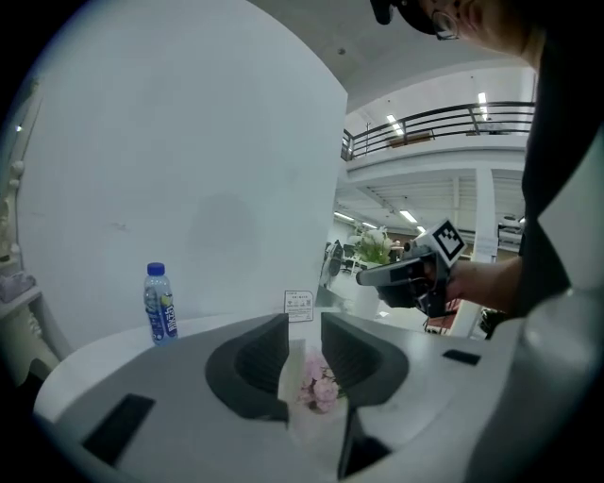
**Estimate the true distance between the spot at [328, 176] and the spot at [280, 235]. Use centimetres. No need to be exact.**
around 37 cm

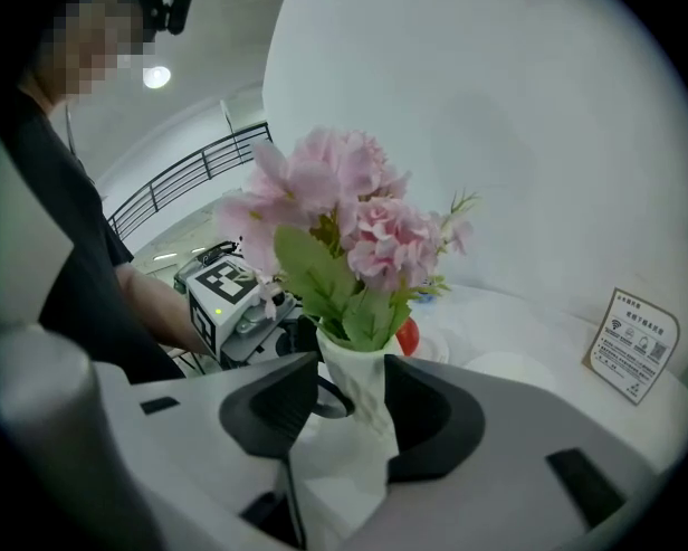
**Estimate the true distance between the spot at [239, 144] and the spot at [221, 269]. Use centimetres. No need to be exact.**
around 442 cm

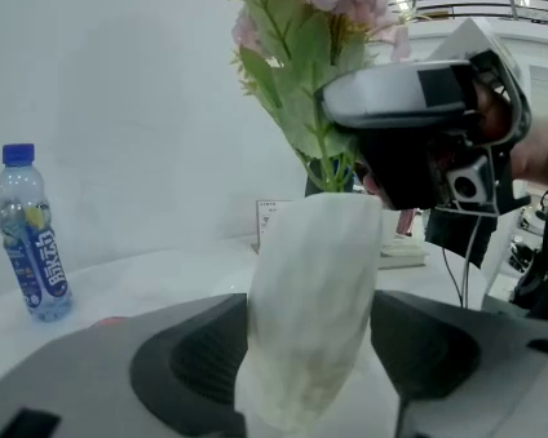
**Estimate the true distance between the spot at [234, 172] and the spot at [464, 104]. Use centimetres. No need to be exact.**
around 44 cm

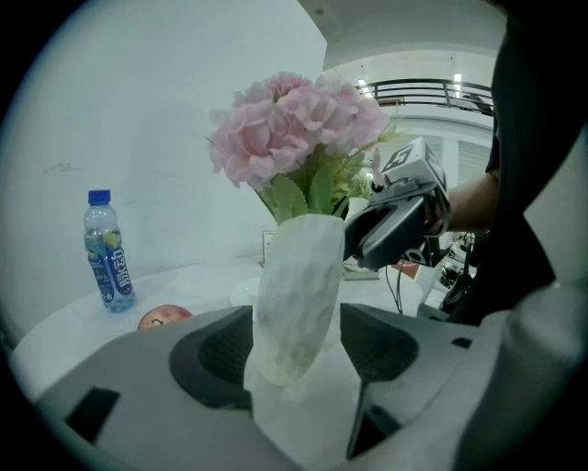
**Estimate the true distance between the spot at [204, 300] and the spot at [344, 288]. Use centimetres. No need to be exact.**
around 35 cm

